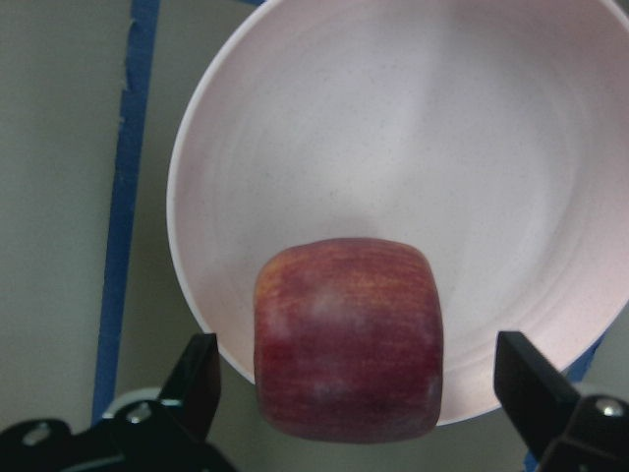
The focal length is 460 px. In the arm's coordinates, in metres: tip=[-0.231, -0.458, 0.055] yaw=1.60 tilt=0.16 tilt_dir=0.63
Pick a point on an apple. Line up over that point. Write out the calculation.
Apple: pixel (348, 351)
Going straight down, the gripper lands at: (355, 345)
Gap right in the image ≈ -0.005 m
Gap up in the image ≈ 0.010 m
Image right, in the arm's axes = (cos(yaw), sin(yaw)) = (cos(1.60), sin(1.60)) = (-0.029, 1.000)
Image up, in the arm's axes = (-sin(yaw), cos(yaw)) = (-1.000, -0.029)
Move = gap right * image right + gap up * image up = -0.005 * (-0.029, 1.000) + 0.010 * (-1.000, -0.029) = (-0.010, -0.005) m
New position = tip + move = (-0.231, -0.458) + (-0.010, -0.005) = (-0.241, -0.463) m
Distance to move = sqrt((-0.010)^2 + (-0.005)^2) = 0.011 m
Lined up already (within 0.02 m)? 0.011 < 0.02, so yes
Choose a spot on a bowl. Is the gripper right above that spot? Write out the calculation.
Bowl: pixel (450, 128)
Going straight down, the gripper lands at: (355, 345)
Gap right in the image ≈ 0.047 m
Gap up in the image ≈ 0.067 m
Image right, in the arm's axes = (cos(yaw), sin(yaw)) = (cos(1.60), sin(1.60)) = (-0.029, 1.000)
Image up, in the arm's axes = (-sin(yaw), cos(yaw)) = (-1.000, -0.029)
Move = gap right * image right + gap up * image up = 0.047 * (-0.029, 1.000) + 0.067 * (-1.000, -0.029) = (-0.068, 0.045) m
New position = tip + move = (-0.231, -0.458) + (-0.068, 0.045) = (-0.299, -0.413) m
Distance to move = sqrt((-0.068)^2 + 0.045^2) = 0.082 m
Lined up (within 0.02 m)? 0.082 >= 0.02, so no
